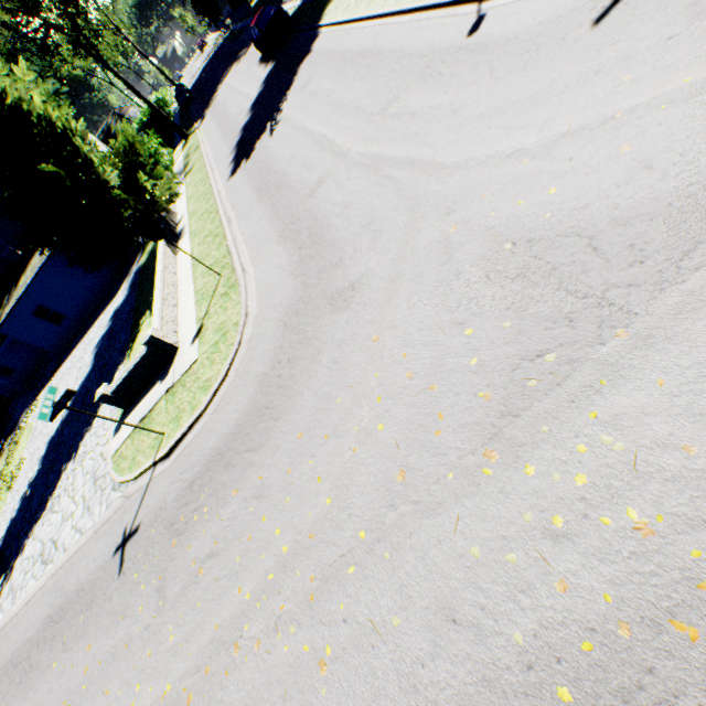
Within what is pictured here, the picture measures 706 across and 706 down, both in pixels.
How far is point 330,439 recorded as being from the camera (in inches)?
209

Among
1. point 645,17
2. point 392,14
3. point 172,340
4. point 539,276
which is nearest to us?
point 539,276

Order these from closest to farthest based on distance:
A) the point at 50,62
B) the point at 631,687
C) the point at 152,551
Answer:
the point at 631,687 < the point at 152,551 < the point at 50,62

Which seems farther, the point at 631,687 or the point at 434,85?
the point at 434,85

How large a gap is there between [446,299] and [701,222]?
8.77 feet

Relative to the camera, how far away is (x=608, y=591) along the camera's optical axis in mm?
2785

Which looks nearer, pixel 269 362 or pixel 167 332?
pixel 269 362

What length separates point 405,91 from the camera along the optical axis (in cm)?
870

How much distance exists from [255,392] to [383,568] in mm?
4232

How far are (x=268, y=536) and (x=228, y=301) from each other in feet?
21.2

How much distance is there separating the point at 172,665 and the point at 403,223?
26.5 ft

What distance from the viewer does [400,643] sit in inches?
140

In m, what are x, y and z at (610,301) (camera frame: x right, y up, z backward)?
(2.69, 0.54, -3.68)

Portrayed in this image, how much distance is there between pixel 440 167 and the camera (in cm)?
646

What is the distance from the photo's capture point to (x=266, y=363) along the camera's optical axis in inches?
288

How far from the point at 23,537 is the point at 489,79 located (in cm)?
1915

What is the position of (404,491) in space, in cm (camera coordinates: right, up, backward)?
(61, -165, -421)

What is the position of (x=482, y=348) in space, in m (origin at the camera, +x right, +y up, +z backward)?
(1.61, 0.06, -4.37)

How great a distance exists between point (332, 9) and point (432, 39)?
1200 cm

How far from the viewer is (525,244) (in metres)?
4.62

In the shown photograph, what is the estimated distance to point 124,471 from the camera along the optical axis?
926 cm

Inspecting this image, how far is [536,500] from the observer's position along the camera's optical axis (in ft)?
11.0

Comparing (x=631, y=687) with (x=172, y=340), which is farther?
(x=172, y=340)
